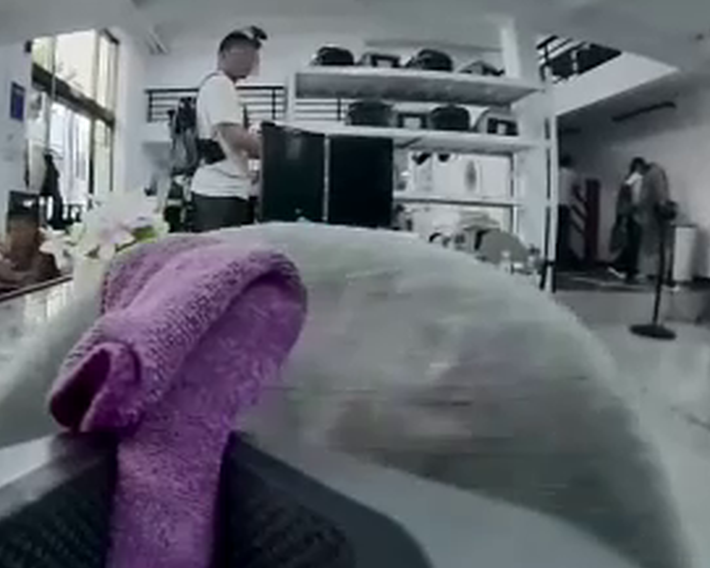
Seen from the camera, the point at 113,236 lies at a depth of 0.46 metres.
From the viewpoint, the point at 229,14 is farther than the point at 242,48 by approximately 1.11 metres.
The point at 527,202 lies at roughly 3.36 metres from the camera.
